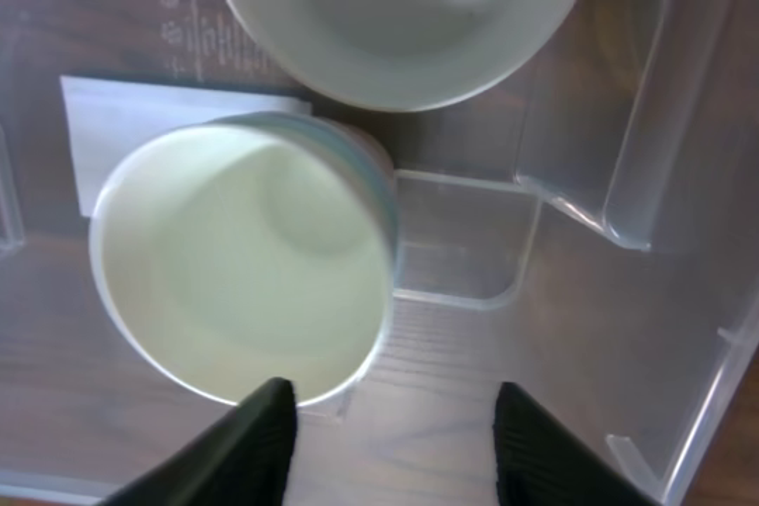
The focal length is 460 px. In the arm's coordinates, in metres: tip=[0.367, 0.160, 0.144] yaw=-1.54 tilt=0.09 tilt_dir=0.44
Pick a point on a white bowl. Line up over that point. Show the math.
White bowl: at (395, 55)
Where the gripper would land: (401, 218)
Error right in the picture ≈ -0.003 m
Error up in the picture ≈ 0.077 m
Picture right, in the arm's axes = (cos(yaw), sin(yaw)) = (cos(-1.54), sin(-1.54)) = (0.031, -1.000)
Picture up, in the arm's axes = (-sin(yaw), cos(yaw)) = (1.000, 0.031)
Move = error right × picture right + error up × picture up = -0.003 × (0.031, -1.000) + 0.077 × (1.000, 0.031) = (0.077, 0.005) m
Goal = tip + move = (0.367, 0.160) + (0.077, 0.005) = (0.444, 0.165) m
Distance to move = √(0.077² + 0.005²) = 0.077 m
Lined up before the move (within 0.02 m)? 0.077 ≥ 0.02, so no
